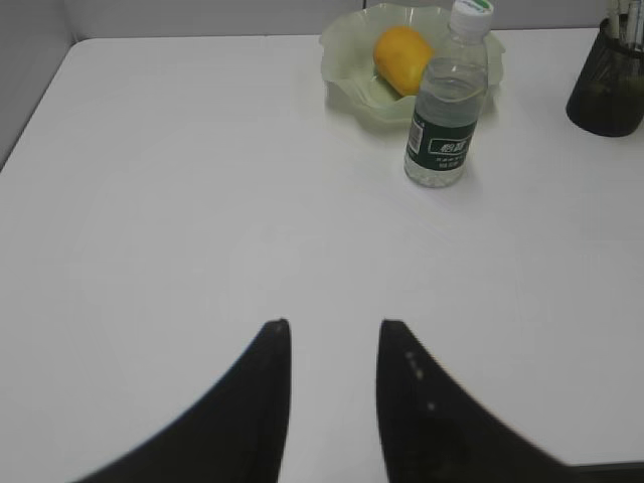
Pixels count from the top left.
**Question:** Is the bottle further left than the gripper is?
A: Yes
B: No
**Answer:** B

**Question:** How far should I advance the hand so its fingertips are level with the bottle?
A: 0.321 m
B: 0.210 m
**Answer:** A

**Question:** What vertical correction in the tool frame aligns the tool tip with the bottle?
A: 0.032 m up
B: 0.032 m down
**Answer:** A

